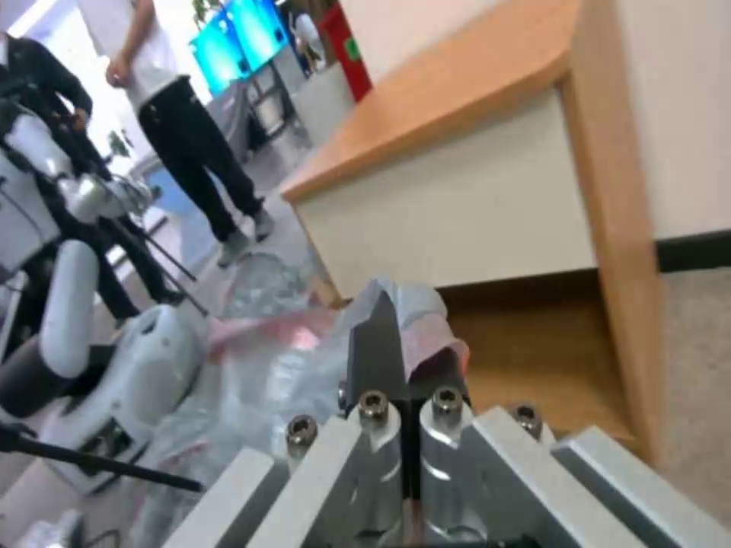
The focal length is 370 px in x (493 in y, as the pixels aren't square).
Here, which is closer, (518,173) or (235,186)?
(518,173)

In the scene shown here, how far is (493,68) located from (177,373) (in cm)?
125.3

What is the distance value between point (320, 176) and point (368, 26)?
1.197 ft

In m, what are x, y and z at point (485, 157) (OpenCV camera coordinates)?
(0.124, -0.092, 0.380)

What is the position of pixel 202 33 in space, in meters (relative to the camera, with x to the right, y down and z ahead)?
(-1.949, -2.191, 4.412)

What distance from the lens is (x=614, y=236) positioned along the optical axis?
395 mm

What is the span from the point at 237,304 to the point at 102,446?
20.90 inches

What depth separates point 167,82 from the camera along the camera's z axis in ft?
5.881

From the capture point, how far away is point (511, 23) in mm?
473

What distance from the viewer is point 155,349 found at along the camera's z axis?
123.5 cm

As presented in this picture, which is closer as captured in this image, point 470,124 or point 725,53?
point 470,124

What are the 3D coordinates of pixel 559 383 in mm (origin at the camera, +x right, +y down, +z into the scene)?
(297, 123, 561)

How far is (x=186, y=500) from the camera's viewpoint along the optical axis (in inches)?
32.46

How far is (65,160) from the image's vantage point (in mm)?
1173

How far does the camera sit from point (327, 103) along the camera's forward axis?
1135mm

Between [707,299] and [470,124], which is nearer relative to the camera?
[470,124]

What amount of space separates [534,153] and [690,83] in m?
0.398

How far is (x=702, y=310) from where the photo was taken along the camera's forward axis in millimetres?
593

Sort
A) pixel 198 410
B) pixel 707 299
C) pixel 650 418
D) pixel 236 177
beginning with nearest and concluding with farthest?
pixel 650 418 < pixel 707 299 < pixel 198 410 < pixel 236 177

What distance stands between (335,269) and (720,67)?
604 millimetres

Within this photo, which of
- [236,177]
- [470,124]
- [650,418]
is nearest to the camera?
[470,124]

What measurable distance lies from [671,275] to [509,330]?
0.999 feet

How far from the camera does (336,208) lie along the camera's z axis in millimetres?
523
